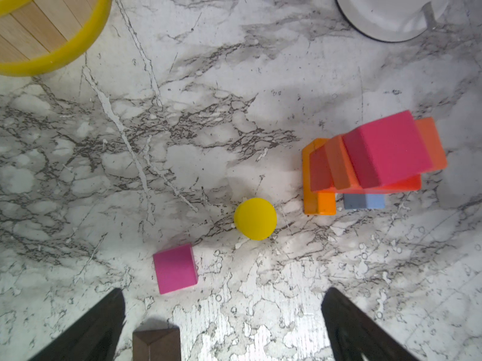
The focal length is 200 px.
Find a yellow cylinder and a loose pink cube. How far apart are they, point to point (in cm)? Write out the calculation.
Yellow cylinder: pixel (255, 219), depth: about 15.2 cm
Loose pink cube: pixel (175, 268), depth: about 16.0 cm
Difference across the image: about 7.3 cm
Depth difference = 16.0 - 15.2 = 0.8 cm
Total distance = sqrt(difference across the image^2 + depth difference^2) = sqrt(7.3^2 + 0.8^2) = 7.3 cm
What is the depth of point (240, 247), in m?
0.18
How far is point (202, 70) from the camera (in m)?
0.20
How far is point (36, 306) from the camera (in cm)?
16.7
